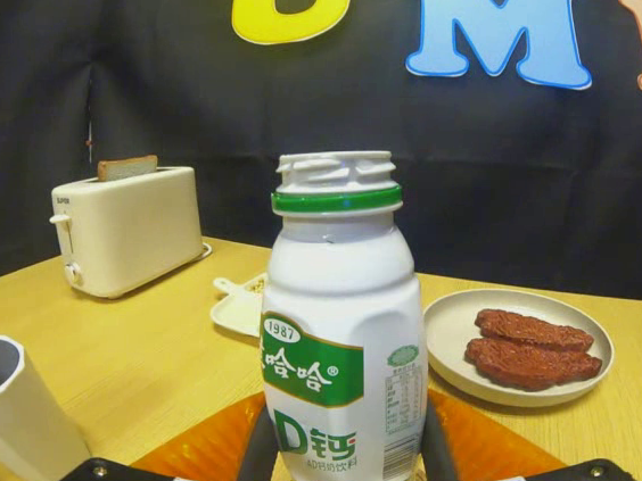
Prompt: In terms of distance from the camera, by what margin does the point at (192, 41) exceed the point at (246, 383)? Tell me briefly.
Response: Estimated 517 millimeters.

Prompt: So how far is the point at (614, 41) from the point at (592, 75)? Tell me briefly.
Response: Looks like 115 millimeters.

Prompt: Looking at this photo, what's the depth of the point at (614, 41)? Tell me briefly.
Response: Its depth is about 445 millimeters.

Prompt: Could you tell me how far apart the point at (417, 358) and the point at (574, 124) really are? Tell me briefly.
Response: The distance is about 679 millimeters.

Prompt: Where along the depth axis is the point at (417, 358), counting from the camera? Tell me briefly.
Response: Approximately 109 millimeters.

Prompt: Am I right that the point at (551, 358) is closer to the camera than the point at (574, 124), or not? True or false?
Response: true

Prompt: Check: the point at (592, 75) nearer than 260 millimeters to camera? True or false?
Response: false

